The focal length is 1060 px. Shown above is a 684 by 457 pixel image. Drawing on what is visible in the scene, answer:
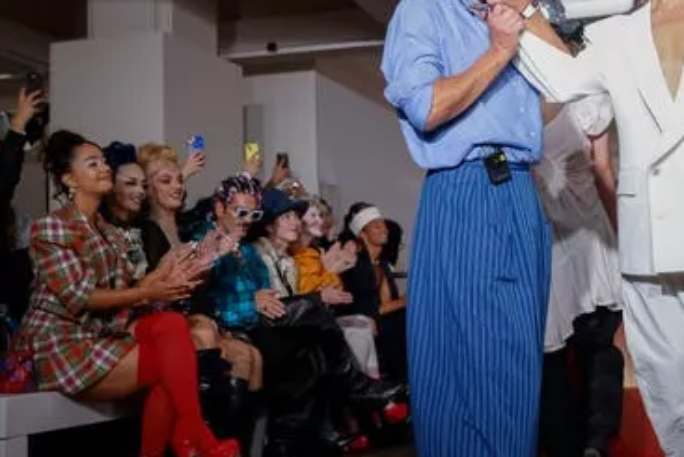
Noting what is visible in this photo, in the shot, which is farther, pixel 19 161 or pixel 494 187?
pixel 19 161

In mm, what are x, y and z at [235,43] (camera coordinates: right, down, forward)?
(-861, -1496, 8557)

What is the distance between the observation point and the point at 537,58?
2.21 m

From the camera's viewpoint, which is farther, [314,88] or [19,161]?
[314,88]

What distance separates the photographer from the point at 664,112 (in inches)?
86.1

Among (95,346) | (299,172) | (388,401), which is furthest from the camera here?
(299,172)

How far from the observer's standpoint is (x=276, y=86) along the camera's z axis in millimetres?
6740

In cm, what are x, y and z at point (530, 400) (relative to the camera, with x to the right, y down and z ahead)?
(38, 34, 212)

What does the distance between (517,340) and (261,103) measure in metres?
4.84

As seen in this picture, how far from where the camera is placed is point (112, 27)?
6.00 metres

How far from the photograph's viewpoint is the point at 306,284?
4.71 metres

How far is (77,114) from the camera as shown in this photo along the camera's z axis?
5.62 m

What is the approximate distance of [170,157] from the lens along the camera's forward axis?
3.95m

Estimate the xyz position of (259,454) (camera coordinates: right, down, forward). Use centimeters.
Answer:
(-31, 84, 398)

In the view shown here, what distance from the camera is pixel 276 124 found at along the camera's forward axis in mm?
6715

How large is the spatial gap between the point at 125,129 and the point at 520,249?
3.70 m

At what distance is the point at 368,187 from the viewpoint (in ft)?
24.8

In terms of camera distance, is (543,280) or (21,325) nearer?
(543,280)

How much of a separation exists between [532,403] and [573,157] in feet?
4.79

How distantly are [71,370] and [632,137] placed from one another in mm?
1608

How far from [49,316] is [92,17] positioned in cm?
341

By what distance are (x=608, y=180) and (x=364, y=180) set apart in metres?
4.80

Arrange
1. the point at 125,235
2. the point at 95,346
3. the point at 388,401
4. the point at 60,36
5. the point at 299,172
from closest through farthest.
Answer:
the point at 95,346 < the point at 125,235 < the point at 388,401 < the point at 299,172 < the point at 60,36
